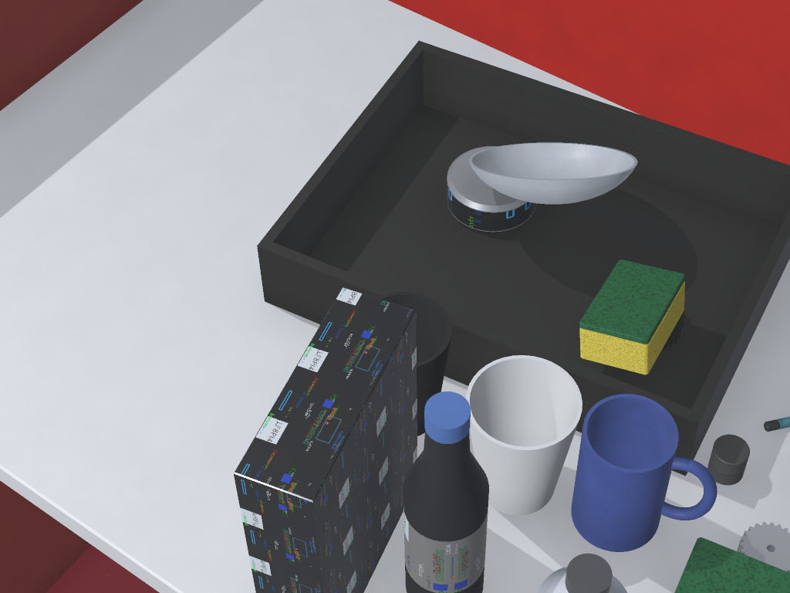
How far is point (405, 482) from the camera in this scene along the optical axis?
1.01 m

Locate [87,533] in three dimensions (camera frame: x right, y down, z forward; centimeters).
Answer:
(-24.6, 19.0, 116.8)

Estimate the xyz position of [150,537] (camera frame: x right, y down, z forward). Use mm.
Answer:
(-194, 191, 1153)

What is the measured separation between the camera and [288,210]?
127.5cm

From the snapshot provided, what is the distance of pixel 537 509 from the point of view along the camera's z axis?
115.9cm

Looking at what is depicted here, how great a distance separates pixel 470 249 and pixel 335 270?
6.41 inches

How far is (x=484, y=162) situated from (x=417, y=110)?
0.15 metres

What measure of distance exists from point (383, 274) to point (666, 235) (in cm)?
26.4

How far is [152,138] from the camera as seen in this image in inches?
56.80

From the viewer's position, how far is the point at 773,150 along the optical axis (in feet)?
5.12

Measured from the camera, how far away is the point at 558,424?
1.14m

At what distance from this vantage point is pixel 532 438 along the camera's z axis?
117.8 cm

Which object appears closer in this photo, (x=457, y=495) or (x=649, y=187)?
(x=457, y=495)

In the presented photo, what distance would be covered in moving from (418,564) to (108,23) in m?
0.76

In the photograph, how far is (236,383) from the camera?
1.25 m

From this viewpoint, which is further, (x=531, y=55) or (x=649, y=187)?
(x=531, y=55)

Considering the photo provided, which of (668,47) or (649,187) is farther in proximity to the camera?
(668,47)
